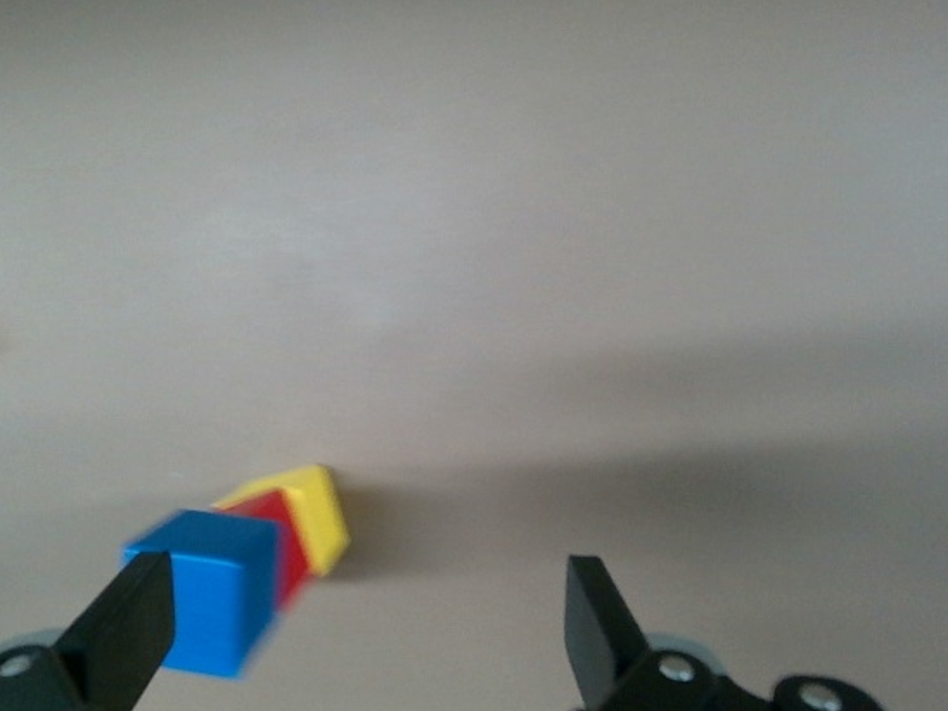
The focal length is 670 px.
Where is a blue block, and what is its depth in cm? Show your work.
Pixel: (222, 552)
Edge pixels: (195, 672), (202, 513)
Apparent span = √((202 - 195)² + (672 - 513)²) = 159 px
Real span ≈ 6.4 cm
Depth = focal length × real span / apparent span = 670 × 6.4 / 159 = 27.0 cm
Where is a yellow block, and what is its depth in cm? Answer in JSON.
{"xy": [307, 486], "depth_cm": 37.0}
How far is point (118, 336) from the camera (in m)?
0.416
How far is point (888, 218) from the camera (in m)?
0.342
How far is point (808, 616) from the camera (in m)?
0.364
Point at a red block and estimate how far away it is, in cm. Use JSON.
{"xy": [269, 507], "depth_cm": 32.5}
